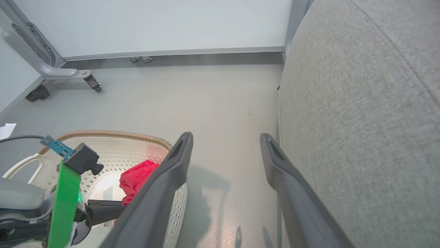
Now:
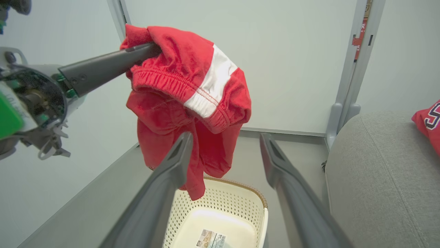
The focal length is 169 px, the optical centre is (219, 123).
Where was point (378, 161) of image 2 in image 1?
[385, 54]
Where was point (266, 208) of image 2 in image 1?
hidden
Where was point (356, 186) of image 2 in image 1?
[325, 122]
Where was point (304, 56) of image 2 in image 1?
out of view
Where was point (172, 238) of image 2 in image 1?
hidden
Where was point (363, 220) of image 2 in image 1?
[336, 207]
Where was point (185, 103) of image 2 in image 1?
out of view
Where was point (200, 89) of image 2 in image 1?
out of view
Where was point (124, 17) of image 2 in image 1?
out of view
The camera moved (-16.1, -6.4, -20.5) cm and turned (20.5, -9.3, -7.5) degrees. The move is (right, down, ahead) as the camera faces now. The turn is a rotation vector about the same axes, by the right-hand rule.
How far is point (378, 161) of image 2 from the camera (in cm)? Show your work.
In image 1: (385, 54)
Lens distortion: too large to triangulate
Depth ≈ 30.6 cm
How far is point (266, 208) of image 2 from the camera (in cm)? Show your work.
In image 1: hidden, so can't triangulate
Depth ≈ 42.1 cm
